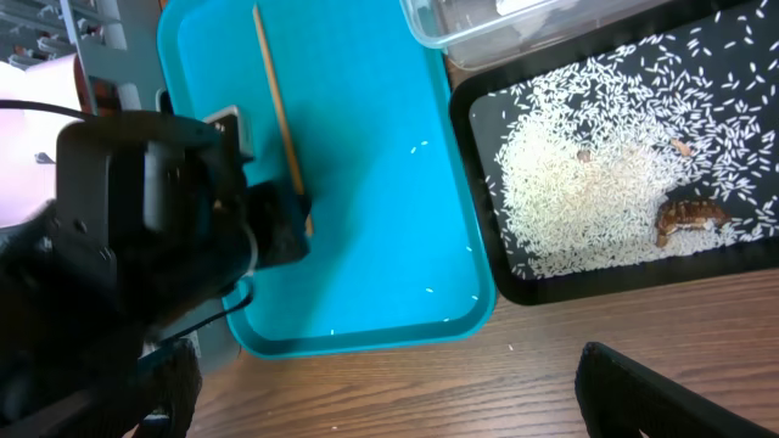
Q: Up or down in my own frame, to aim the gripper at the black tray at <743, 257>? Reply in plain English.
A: In the gripper frame, pointing straight at the black tray at <743, 257> requires the gripper to move down.
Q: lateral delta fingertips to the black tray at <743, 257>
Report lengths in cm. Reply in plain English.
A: Centering the tool tip on the black tray at <743, 257> calls for a sideways translation of 25cm to the right.
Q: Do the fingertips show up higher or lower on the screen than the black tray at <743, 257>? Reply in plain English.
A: The fingertips are lower in the photo.
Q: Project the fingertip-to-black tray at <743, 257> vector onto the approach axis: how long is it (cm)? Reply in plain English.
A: To be level with the black tray at <743, 257>, the gripper must still advance 17cm.
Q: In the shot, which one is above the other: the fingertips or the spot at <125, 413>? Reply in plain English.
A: In the shot, the fingertips are above the spot at <125, 413>.
